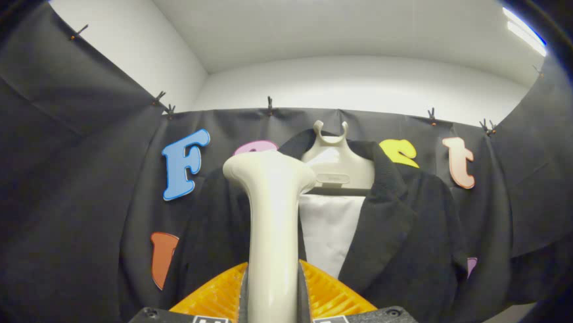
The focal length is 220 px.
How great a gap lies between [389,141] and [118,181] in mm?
1197

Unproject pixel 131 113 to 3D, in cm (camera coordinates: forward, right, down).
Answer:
(82.9, -74.2, -29.3)

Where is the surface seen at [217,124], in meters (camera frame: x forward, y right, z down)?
(1.034, -0.341, -0.222)

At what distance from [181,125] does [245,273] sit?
3.657 feet

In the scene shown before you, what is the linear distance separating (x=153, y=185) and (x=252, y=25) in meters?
1.859

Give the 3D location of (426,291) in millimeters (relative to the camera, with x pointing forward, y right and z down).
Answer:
(180, 183, 181)

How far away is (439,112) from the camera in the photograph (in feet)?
3.390

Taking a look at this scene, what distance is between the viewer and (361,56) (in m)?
1.655

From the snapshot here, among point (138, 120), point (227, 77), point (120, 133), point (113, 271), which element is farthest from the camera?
point (227, 77)

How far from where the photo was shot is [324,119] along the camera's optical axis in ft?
3.288

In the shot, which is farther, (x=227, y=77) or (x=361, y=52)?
(x=227, y=77)

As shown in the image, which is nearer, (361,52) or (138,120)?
(138,120)

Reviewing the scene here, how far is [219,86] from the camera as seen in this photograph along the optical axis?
1990 mm

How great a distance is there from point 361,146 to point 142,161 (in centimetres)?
95.2

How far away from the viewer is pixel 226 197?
294 millimetres

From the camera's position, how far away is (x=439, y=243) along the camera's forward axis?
8.79 inches

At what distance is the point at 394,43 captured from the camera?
5.011 feet

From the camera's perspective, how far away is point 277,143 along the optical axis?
3.144ft

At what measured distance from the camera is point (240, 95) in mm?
1737

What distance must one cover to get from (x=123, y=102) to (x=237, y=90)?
45.87 inches

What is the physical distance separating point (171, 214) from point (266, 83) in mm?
1465

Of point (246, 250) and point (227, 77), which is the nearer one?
point (246, 250)

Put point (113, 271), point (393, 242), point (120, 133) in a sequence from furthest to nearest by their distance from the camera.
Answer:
1. point (120, 133)
2. point (113, 271)
3. point (393, 242)
